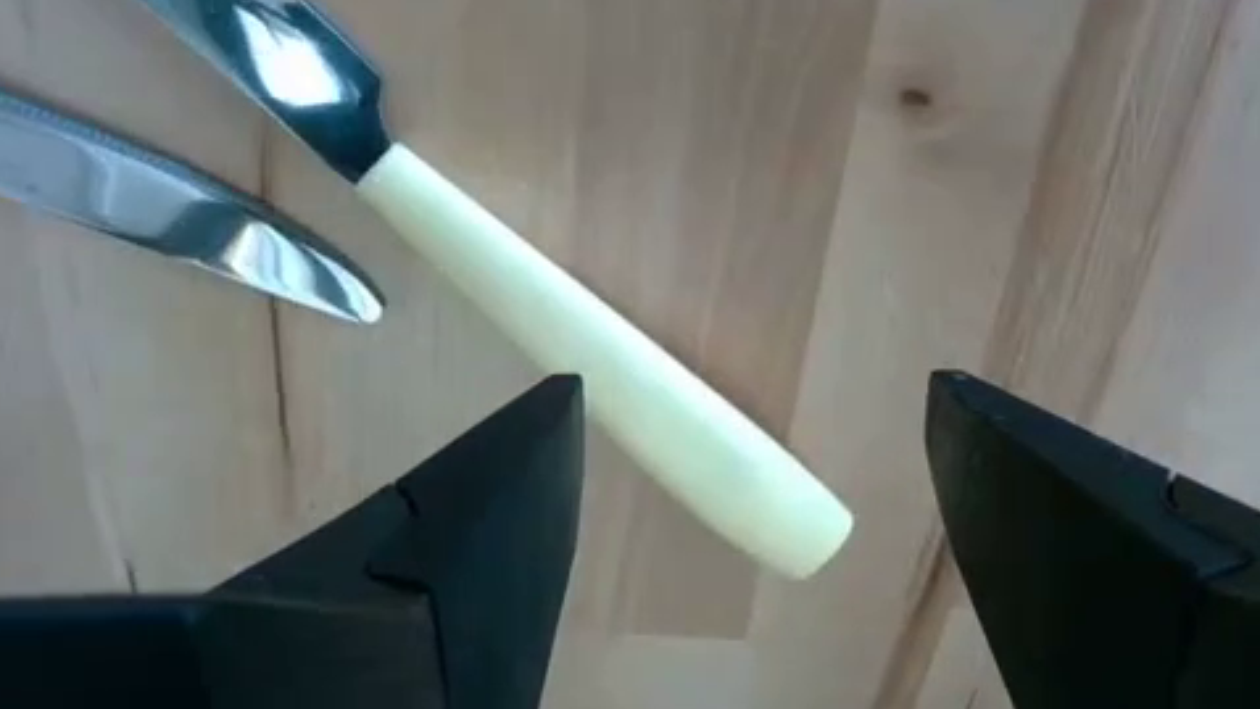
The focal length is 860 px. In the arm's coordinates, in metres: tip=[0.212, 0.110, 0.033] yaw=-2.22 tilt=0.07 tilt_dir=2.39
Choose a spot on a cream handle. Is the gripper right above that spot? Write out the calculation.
Cream handle: pixel (681, 430)
Going straight down, the gripper lands at: (755, 275)
Offset right in the image: about -0.013 m
Offset up in the image: about -0.025 m
Image right, in the arm's axes = (cos(yaw), sin(yaw)) = (cos(-2.22), sin(-2.22)) = (-0.605, -0.797)
Image up, in the arm's axes = (-sin(yaw), cos(yaw)) = (0.797, -0.605)
Move = offset right * image right + offset up * image up = -0.013 * (-0.605, -0.797) + (-0.025) * (0.797, -0.605) = (-0.012, 0.025) m
Goal = tip + move = (0.212, 0.110) + (-0.012, 0.025) = (0.200, 0.135) m
Distance to move = sqrt((-0.012)^2 + 0.025^2) = 0.028 m
Lined up (within 0.02 m)? 0.028 >= 0.02, so no
